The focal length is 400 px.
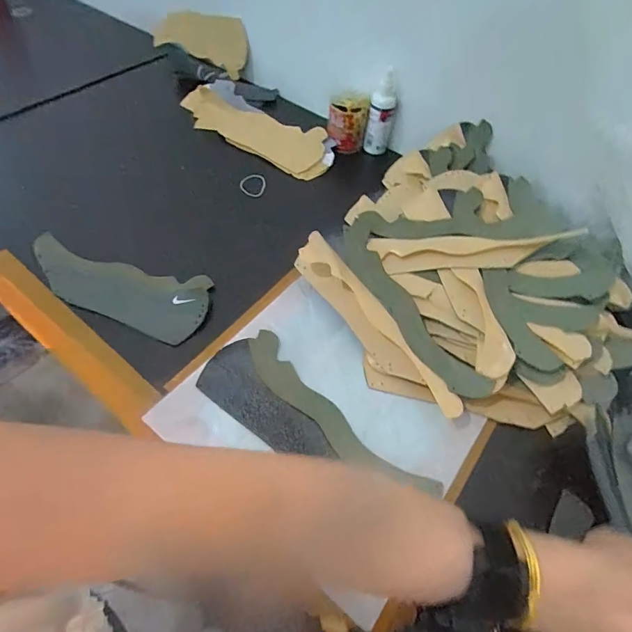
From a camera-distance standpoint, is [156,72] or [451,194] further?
[156,72]

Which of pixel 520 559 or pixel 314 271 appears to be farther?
pixel 314 271

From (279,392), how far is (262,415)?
30 mm

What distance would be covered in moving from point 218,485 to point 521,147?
768 mm

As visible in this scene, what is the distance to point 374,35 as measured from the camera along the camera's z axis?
2.584 feet

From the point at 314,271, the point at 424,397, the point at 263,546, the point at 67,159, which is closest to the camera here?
the point at 263,546

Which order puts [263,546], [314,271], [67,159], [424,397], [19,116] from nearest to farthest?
1. [263,546]
2. [424,397]
3. [314,271]
4. [19,116]
5. [67,159]

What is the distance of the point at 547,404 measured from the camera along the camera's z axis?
402 millimetres

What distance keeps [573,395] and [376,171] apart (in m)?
0.463

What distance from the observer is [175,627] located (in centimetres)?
38.1

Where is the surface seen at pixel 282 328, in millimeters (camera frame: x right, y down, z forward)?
(-39, 15, 473)

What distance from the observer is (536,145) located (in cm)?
71.4

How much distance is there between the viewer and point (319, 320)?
1.572ft

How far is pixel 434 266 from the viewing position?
0.468 m

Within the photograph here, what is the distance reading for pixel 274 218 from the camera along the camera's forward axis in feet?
2.545

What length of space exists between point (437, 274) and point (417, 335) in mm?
76

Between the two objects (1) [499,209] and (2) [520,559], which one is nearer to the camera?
(2) [520,559]

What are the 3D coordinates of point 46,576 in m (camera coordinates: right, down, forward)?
(-0.116, 0.112, 0.172)

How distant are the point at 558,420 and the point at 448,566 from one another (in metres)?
0.256

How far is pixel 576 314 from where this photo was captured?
429 mm

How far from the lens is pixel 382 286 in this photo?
473mm

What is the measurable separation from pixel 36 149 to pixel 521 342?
0.952m

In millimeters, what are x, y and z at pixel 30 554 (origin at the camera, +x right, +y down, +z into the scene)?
(-119, 99, 166)
